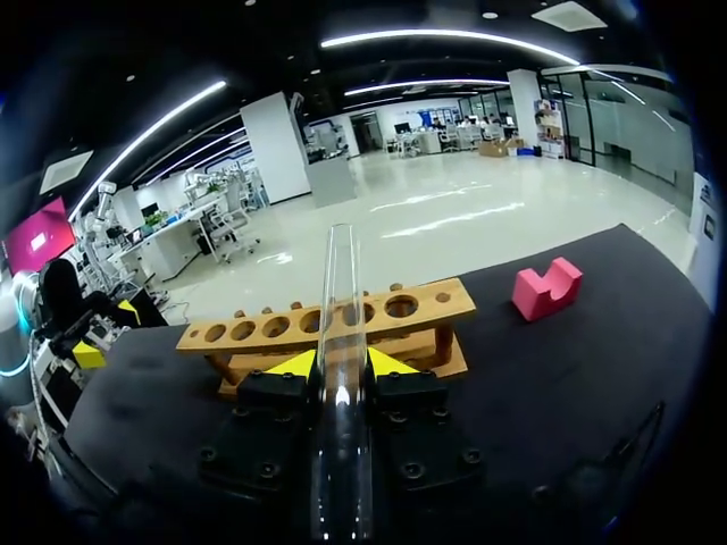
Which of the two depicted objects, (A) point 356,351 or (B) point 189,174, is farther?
(B) point 189,174

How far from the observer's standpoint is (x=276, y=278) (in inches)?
84.29

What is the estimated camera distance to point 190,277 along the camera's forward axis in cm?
275.5

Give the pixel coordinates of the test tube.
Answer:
[339, 285]

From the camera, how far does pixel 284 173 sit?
14.919 feet

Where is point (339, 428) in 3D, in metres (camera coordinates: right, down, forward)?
(-0.004, 0.064, 0.077)

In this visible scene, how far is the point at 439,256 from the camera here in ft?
6.042

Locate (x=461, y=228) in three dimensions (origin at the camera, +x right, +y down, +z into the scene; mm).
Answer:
(1109, -349, 2155)

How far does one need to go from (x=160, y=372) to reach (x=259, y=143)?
16.341 feet

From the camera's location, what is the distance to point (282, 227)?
342.1 centimetres

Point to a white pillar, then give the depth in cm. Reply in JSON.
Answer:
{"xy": [278, 141], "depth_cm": 421.6}

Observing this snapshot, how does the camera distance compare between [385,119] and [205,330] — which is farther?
[385,119]

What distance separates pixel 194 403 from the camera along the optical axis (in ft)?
0.643

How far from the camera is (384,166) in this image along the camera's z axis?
17.061 ft

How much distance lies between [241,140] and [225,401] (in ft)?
20.154

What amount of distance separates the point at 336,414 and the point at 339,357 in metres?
0.027

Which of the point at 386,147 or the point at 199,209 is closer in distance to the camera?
the point at 199,209

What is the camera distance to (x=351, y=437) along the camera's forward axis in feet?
0.245

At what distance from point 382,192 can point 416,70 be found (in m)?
3.481

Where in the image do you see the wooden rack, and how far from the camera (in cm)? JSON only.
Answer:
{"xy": [420, 304], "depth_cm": 14.8}
